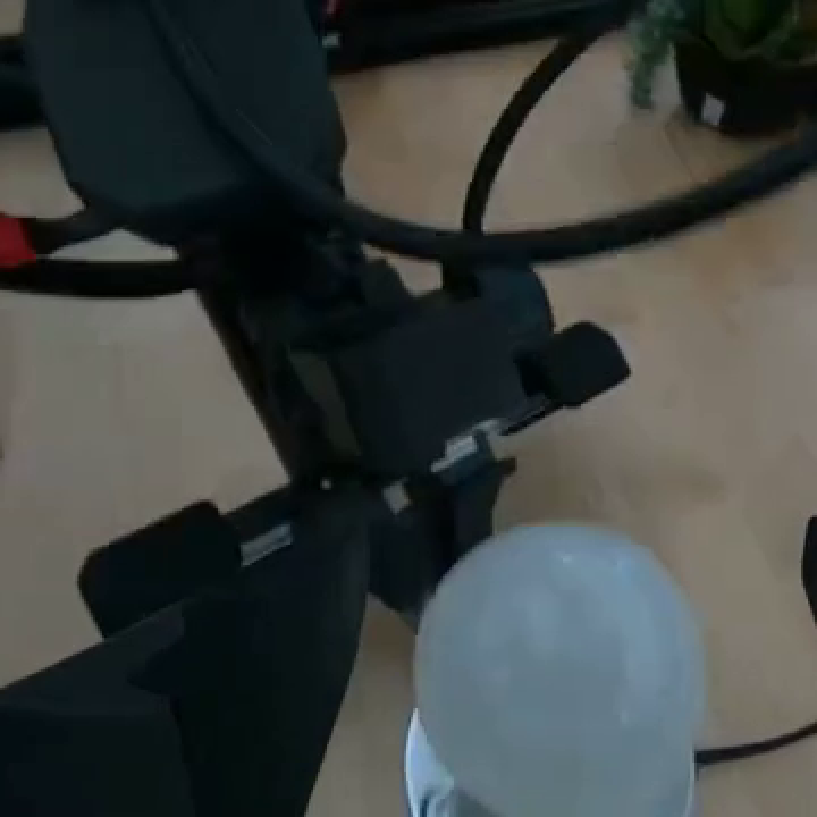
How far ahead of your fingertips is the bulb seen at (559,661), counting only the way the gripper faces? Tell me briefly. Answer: 0.016 metres ahead.
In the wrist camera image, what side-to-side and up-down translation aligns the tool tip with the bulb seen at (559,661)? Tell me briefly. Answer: You'd go 0.002 metres left and 0.036 metres down.
